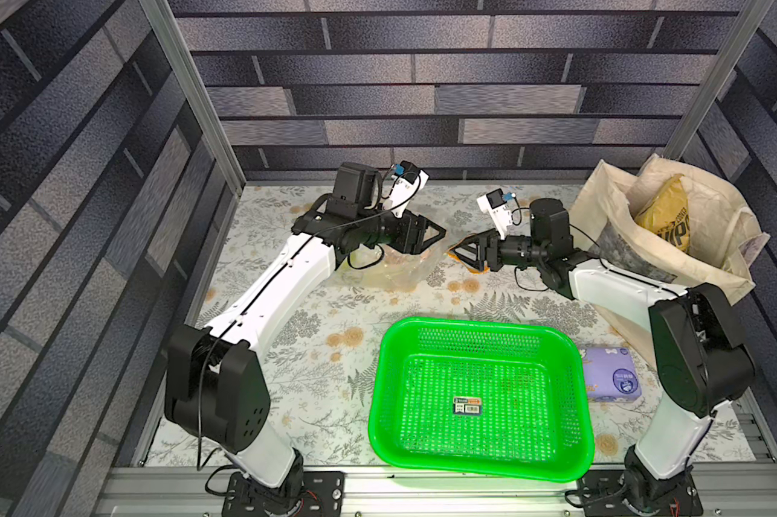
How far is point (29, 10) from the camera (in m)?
0.606
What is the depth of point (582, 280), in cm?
67.1
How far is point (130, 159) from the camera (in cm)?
82.0
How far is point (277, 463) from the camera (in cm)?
62.2
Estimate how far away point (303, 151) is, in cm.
119.4
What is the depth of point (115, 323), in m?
0.783
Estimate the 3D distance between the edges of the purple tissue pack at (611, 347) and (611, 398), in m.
0.096
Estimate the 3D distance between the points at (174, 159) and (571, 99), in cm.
93.5
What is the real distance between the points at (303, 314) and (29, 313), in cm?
46.7
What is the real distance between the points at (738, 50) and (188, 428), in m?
1.193
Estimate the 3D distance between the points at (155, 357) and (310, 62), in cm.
71.2
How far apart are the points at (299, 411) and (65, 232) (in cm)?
49.9
